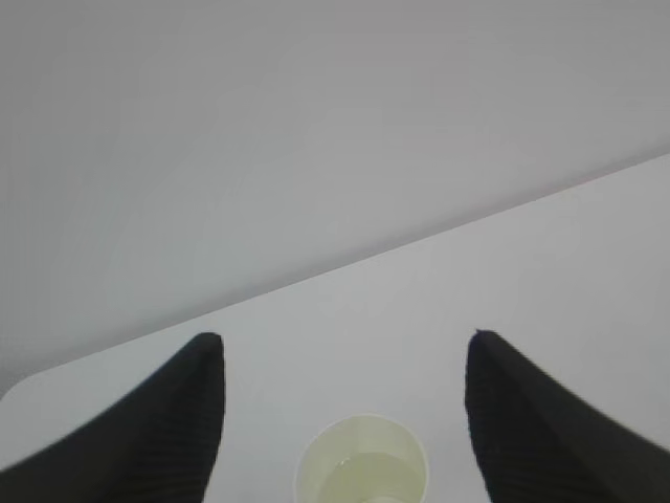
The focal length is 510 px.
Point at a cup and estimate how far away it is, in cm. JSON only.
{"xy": [366, 458], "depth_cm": 31.0}
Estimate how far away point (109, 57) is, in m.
0.414
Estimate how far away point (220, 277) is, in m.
0.574
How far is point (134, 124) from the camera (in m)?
0.450
